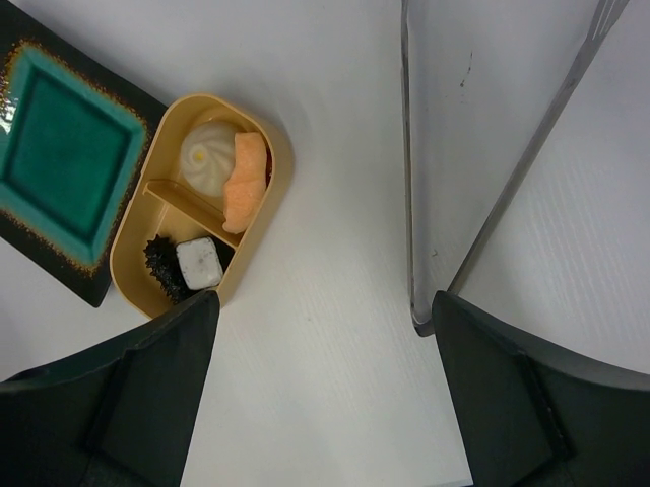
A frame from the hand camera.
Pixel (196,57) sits 32.4 centimetres from the camera.
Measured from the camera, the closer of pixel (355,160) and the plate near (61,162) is pixel (355,160).
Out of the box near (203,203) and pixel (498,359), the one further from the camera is the box near (203,203).
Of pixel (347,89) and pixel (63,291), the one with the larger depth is pixel (63,291).
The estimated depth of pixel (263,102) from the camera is 31.5 centimetres.
